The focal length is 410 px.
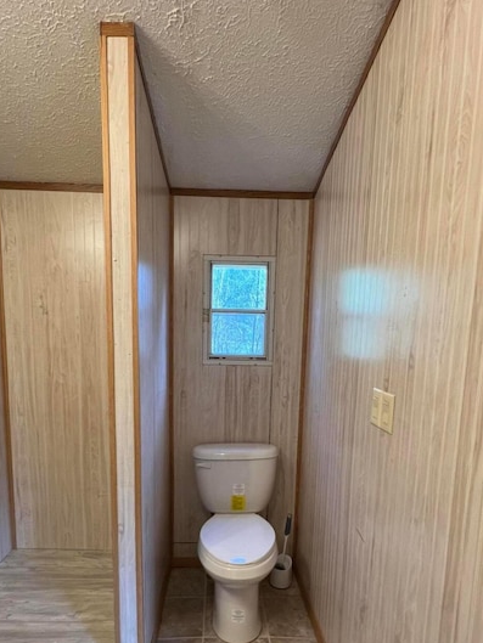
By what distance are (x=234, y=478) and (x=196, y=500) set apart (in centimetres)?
38

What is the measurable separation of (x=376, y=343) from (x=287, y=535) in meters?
1.44

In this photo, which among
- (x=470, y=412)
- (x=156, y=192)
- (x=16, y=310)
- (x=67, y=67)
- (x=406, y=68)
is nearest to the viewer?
(x=470, y=412)

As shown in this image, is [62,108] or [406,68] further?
[62,108]

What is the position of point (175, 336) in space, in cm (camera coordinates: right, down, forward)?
(-39, 11, 240)

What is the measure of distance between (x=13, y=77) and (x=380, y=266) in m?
1.47

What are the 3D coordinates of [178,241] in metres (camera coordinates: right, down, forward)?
(-0.36, -0.42, 2.46)

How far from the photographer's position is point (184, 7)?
1383 mm

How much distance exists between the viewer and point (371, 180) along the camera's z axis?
59.3 inches

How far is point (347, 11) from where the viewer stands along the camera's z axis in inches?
55.3

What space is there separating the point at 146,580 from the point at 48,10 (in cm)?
195

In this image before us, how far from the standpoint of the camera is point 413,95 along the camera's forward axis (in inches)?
48.3

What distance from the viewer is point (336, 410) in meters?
1.70

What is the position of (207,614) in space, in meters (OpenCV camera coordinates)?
(-0.17, 1.51, 1.84)

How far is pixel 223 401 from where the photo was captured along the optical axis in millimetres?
2395

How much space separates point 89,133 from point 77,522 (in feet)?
6.81

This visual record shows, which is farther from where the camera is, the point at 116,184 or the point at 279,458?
the point at 279,458

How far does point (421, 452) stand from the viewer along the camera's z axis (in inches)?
38.0

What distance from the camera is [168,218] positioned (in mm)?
2385

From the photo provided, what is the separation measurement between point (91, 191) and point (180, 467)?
5.44 ft

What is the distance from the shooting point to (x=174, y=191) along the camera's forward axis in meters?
2.48

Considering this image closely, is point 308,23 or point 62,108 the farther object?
point 62,108

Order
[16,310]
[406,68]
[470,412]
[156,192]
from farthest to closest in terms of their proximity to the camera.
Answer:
[16,310]
[156,192]
[406,68]
[470,412]
